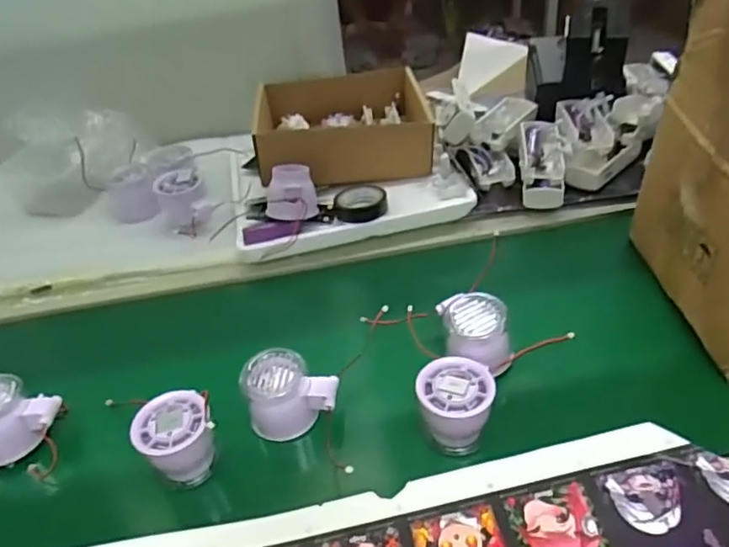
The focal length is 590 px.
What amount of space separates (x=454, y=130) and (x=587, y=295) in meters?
0.27

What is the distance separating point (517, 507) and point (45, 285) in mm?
555

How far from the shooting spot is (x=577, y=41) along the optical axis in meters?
0.73

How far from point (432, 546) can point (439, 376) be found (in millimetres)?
121

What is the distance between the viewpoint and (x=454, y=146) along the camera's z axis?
2.410 feet

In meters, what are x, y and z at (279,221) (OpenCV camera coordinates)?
(-0.094, -0.057, 0.653)

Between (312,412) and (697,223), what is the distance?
35.7cm

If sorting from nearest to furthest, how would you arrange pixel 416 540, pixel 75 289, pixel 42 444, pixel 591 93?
pixel 416 540 → pixel 42 444 → pixel 75 289 → pixel 591 93

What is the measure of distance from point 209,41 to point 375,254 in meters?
0.49

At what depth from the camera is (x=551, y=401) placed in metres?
0.56

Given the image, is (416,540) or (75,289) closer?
(416,540)

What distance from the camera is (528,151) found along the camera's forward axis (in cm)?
68.9

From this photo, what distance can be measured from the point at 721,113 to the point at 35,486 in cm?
66.1

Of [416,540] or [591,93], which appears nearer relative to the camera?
[416,540]

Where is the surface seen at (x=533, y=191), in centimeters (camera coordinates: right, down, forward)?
(18.9, -9.2, 66.5)

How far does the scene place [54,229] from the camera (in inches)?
31.78

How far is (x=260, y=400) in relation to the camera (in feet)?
1.58

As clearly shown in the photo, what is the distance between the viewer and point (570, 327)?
22.00 inches

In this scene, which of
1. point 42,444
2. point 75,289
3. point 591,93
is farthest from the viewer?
point 591,93

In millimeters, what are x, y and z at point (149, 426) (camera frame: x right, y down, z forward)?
(-165, 117, 455)

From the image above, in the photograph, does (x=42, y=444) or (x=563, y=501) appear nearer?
(x=563, y=501)

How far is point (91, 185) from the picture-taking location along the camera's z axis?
0.77 metres

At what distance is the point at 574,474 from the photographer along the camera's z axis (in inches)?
16.57
